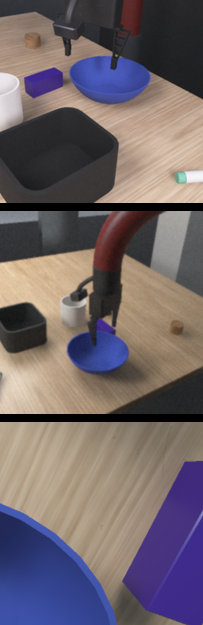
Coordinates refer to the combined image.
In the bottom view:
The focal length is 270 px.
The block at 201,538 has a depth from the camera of 14.4 centimeters.
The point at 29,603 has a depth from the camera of 16.3 centimeters.
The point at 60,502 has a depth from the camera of 16.1 centimeters.
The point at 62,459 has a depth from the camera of 15.7 centimeters.
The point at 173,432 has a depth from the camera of 17.1 centimeters.
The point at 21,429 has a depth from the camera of 14.7 centimeters.
